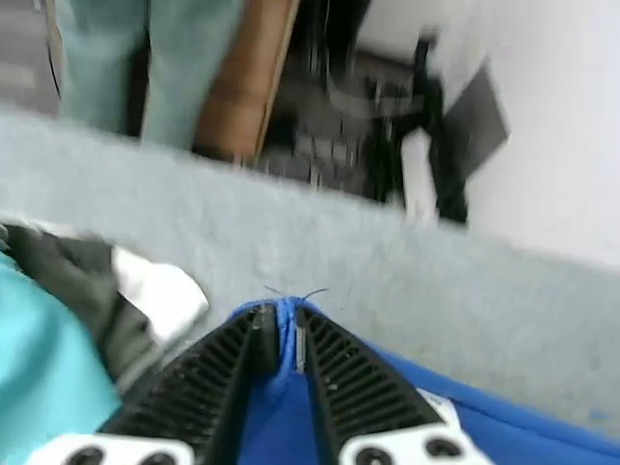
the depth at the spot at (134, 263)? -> 12.6 in.
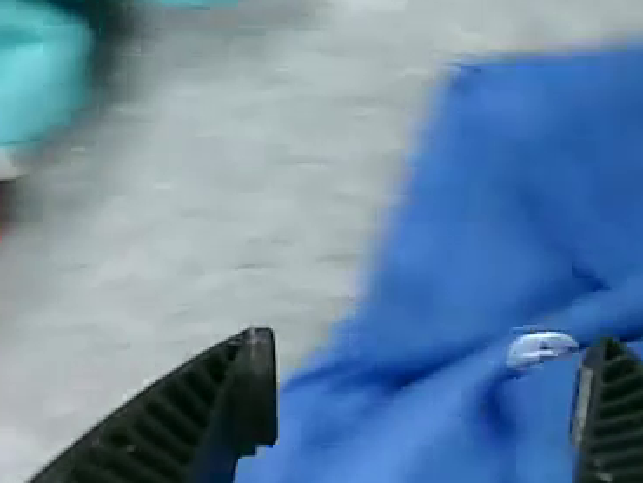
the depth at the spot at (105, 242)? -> 9.8 in.
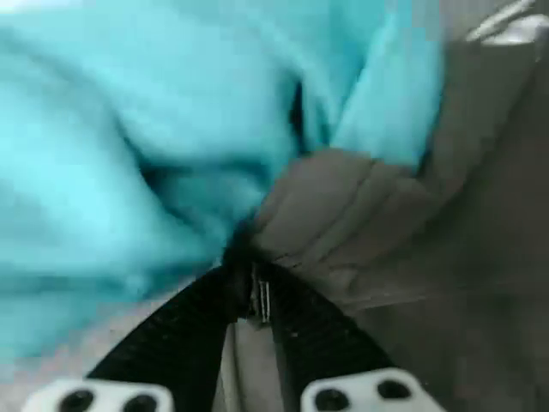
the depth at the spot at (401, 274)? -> 5.8 in.
